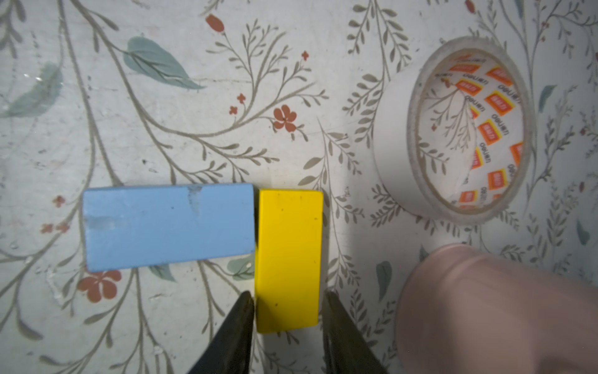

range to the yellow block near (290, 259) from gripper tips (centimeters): 2
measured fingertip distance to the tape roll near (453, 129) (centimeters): 14
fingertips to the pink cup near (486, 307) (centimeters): 9
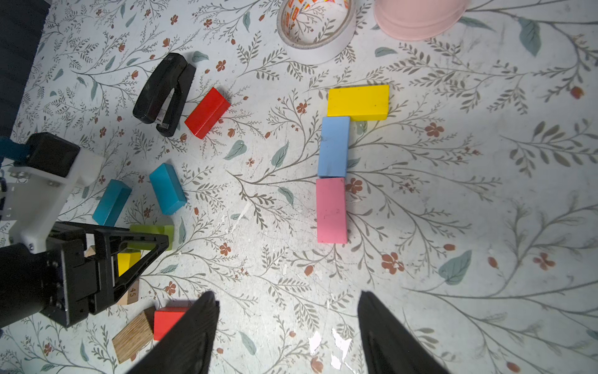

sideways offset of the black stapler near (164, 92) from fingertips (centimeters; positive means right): -17
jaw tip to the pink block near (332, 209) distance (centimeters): 12
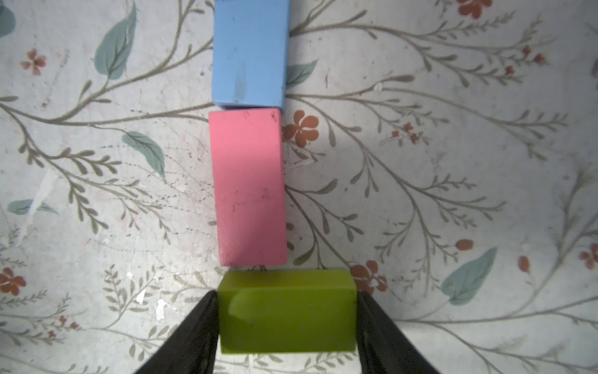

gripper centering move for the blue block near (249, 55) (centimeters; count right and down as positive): [-2, -9]
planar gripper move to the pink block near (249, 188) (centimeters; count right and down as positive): [-2, -5]
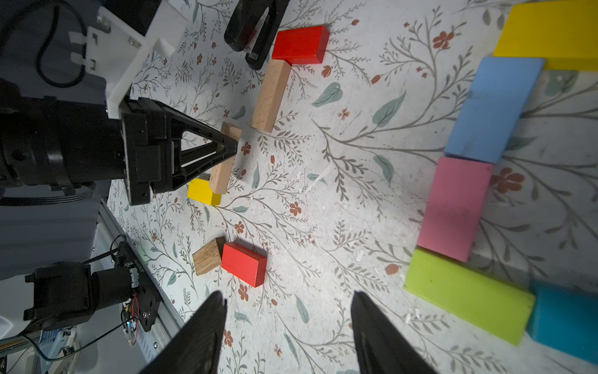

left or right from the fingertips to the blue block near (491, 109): right
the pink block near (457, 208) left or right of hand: right
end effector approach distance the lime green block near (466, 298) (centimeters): 3
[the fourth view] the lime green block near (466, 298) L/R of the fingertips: right
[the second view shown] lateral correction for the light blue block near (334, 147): right
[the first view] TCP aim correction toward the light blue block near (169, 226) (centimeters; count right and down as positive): [-5, -4]
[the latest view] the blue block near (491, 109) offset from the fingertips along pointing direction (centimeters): 8
